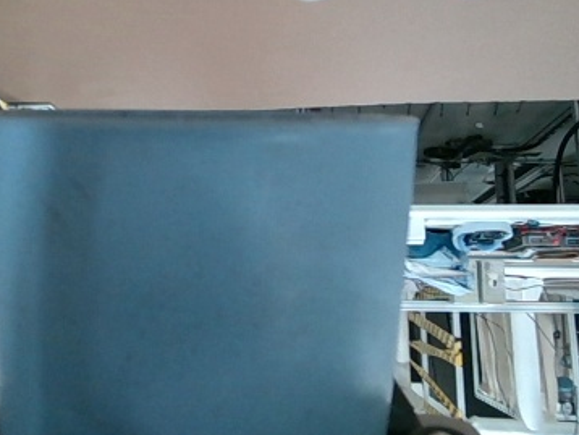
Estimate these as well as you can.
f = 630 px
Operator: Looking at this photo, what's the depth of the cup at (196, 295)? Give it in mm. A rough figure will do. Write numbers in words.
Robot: Ninety millimetres.
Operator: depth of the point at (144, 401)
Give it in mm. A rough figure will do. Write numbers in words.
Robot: Ninety-three millimetres.
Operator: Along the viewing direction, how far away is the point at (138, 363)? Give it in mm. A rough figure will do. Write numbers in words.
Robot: Ninety-one millimetres.
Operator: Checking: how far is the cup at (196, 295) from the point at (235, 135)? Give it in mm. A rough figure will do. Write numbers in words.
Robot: Twenty-three millimetres.
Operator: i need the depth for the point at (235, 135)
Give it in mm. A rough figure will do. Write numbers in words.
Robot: Eighty-five millimetres.
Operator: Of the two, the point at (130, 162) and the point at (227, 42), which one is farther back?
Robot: The point at (227, 42).
